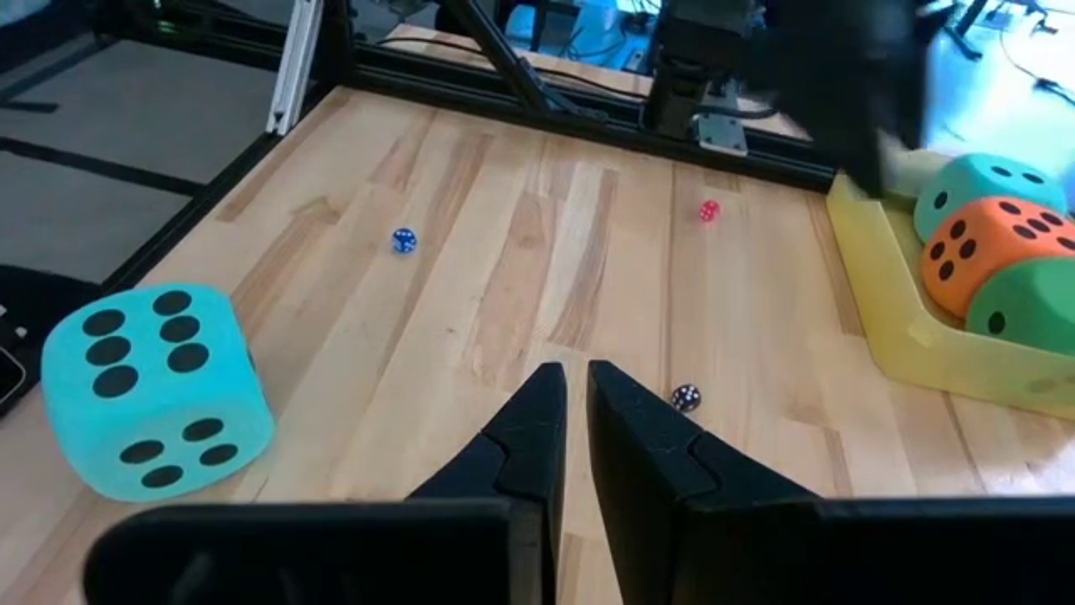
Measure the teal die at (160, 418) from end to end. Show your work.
Actual size ≈ 10.6 cm
Edge pixels: (116, 294), (187, 492)
Apparent size = sqrt((187 - 116)^2 + (492 - 294)^2) = 210 px
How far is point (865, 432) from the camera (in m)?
0.371
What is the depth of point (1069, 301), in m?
0.355
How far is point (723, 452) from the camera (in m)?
0.070
